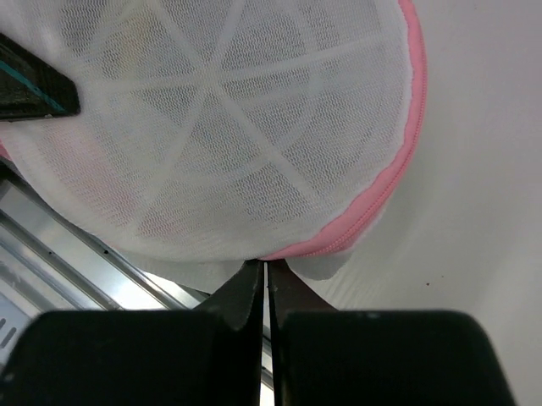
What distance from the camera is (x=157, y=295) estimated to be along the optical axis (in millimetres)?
247

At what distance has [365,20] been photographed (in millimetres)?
117

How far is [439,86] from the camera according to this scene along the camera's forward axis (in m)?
0.247

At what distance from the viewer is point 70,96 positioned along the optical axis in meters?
0.117

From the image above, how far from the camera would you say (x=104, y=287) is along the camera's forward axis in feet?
0.822

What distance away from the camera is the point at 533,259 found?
22.7 centimetres

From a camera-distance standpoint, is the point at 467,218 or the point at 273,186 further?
the point at 467,218

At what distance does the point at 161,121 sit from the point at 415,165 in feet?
0.624

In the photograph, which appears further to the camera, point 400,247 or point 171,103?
point 400,247

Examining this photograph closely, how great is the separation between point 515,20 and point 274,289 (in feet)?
0.954

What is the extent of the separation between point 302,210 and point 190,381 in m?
0.085

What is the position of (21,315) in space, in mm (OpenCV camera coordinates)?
(-192, 86, 253)

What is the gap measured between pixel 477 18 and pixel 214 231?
0.889ft

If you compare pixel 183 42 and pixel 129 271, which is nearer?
pixel 183 42

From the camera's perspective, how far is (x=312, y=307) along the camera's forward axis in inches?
3.10

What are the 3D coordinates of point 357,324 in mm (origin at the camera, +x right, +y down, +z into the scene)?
(9, 12, 33)

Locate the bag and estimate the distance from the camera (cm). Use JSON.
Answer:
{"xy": [220, 127], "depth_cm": 11.7}

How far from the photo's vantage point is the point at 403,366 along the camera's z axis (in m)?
0.030
